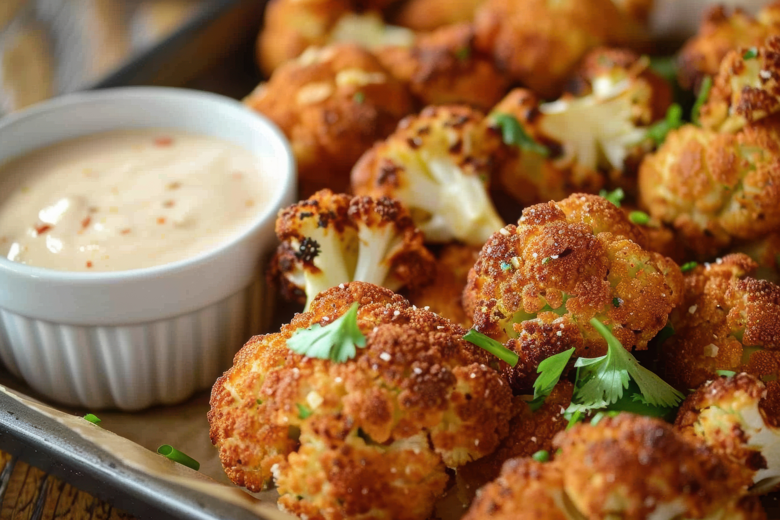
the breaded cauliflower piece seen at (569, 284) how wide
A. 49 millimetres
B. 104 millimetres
A.
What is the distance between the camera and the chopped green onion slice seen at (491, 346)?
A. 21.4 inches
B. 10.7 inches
B.
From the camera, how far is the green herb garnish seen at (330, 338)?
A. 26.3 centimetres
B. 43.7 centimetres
A.
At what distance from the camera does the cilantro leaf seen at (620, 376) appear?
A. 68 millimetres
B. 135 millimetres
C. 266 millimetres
C.
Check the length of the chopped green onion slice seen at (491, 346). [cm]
1.3 centimetres.
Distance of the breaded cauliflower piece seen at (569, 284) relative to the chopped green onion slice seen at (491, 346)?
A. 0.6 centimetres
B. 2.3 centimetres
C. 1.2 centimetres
B.
